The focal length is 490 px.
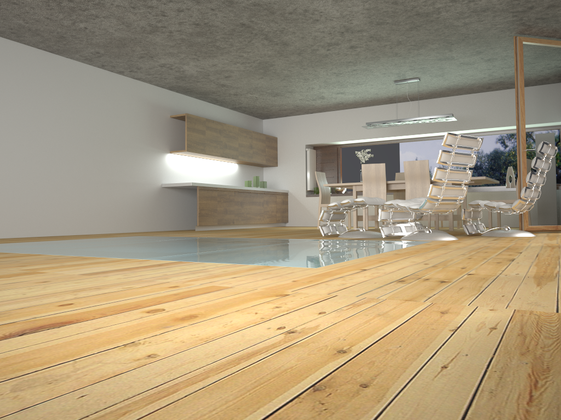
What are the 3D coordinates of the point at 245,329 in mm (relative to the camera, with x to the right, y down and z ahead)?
(-76, 291, 1051)

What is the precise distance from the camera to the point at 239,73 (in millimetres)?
7481

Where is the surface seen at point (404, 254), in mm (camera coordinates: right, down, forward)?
(768, 363, 3005)

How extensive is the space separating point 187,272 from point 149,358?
51.0 inches

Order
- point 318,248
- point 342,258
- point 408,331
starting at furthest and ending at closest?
1. point 318,248
2. point 342,258
3. point 408,331

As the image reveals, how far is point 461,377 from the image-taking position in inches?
28.7

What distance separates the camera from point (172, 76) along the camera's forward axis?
7655 mm

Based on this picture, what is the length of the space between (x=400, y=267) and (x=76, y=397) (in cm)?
178

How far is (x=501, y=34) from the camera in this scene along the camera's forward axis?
597cm

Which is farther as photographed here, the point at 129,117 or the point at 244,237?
the point at 129,117

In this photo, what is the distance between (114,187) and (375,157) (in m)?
5.40

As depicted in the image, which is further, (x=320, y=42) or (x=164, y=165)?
(x=164, y=165)

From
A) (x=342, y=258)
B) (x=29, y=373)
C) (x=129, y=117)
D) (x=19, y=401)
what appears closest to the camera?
(x=19, y=401)

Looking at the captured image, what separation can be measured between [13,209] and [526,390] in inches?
253

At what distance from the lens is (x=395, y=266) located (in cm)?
231

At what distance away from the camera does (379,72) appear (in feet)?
24.7

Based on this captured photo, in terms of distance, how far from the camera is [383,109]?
9753mm

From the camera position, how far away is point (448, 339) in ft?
3.12

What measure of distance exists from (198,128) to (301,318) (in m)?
7.67

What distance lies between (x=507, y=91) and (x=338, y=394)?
9140mm

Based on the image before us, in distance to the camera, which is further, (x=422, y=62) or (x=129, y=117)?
(x=129, y=117)

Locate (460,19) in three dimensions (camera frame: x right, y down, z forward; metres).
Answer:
(2.04, -2.00, 5.50)

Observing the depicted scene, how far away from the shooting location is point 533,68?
6.00 meters
